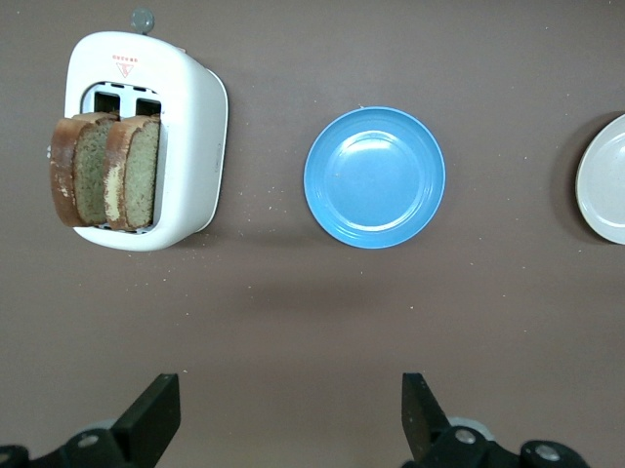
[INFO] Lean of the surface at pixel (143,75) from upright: 85°
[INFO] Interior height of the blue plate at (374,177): 0.7 inches
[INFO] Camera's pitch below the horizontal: 79°
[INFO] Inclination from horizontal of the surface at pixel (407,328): 0°
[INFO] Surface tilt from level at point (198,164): 88°
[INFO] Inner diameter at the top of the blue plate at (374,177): 7.4 inches
